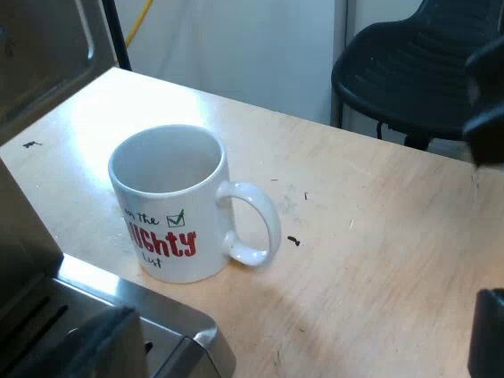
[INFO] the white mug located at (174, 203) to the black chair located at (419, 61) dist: 74.5 cm
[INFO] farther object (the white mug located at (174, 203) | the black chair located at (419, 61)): the black chair
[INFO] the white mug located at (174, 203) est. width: 9.2 cm
